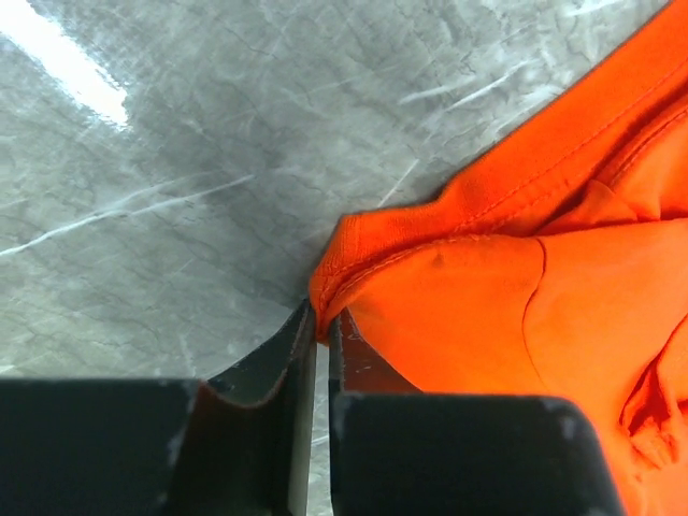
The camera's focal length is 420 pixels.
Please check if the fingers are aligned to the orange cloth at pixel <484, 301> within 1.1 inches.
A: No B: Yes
A
